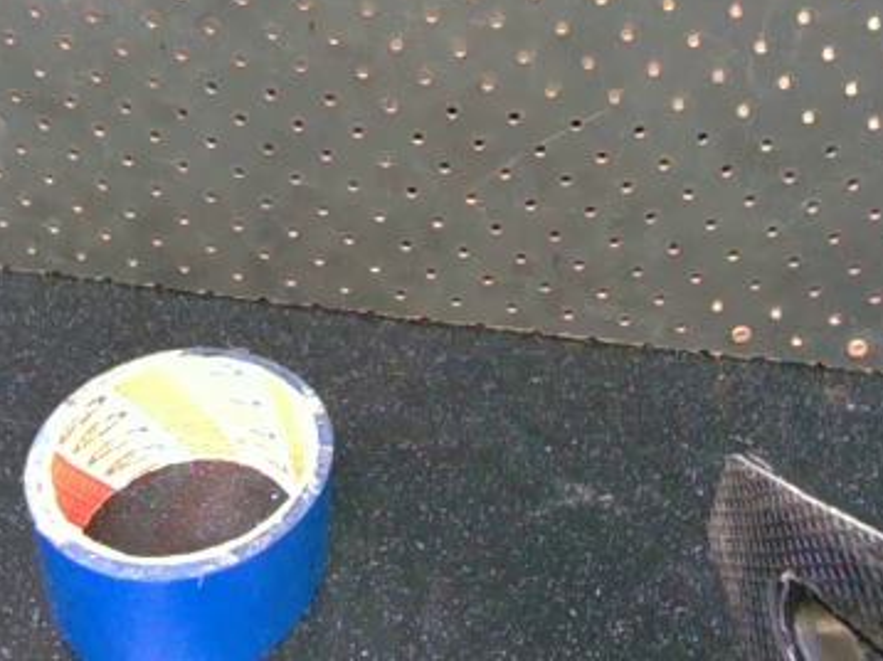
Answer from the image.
Input: A hand reaching in from which edge of the photo is less likely to knock the blue tape roll near (208, 603), right or left?
Output: Right
Input: Would you be wrong to say the blue tape roll near (208, 603) is in neither the centre nor the left of the picture?
Output: Yes
Input: Would the pegboard near (635, 65) be left of centre in a horizontally flipped copy of this image?
Output: Yes
